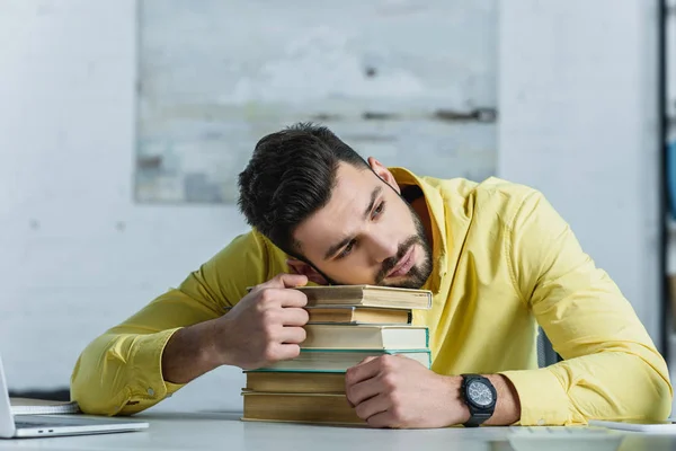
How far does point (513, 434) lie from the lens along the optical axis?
1113 mm

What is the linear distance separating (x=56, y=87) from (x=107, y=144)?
292 mm

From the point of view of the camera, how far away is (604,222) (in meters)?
2.96

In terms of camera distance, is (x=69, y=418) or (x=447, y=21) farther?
(x=447, y=21)

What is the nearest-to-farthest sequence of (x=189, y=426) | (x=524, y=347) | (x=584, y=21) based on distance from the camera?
(x=189, y=426) < (x=524, y=347) < (x=584, y=21)

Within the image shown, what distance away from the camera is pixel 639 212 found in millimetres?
2947

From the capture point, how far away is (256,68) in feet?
10.0

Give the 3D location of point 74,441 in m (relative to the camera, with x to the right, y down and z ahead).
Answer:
(-0.31, 0.25, 1.03)

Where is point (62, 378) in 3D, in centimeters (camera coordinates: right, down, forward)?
(-96, 53, 305)

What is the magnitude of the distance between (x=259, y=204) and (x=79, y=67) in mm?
1853

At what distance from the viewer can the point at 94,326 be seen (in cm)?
306

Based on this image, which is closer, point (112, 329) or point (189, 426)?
point (189, 426)

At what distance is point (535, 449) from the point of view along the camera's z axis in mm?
945

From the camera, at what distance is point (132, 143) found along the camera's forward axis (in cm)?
310

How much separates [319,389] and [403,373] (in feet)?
0.49

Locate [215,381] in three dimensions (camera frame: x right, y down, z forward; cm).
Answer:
(-42, 53, 300)

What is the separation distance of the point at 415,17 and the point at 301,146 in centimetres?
162

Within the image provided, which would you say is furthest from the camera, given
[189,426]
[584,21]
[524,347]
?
[584,21]

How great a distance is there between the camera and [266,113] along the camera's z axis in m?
3.05

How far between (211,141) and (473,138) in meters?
0.91

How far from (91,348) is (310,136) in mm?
550

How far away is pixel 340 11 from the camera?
3041 millimetres

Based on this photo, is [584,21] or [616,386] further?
[584,21]
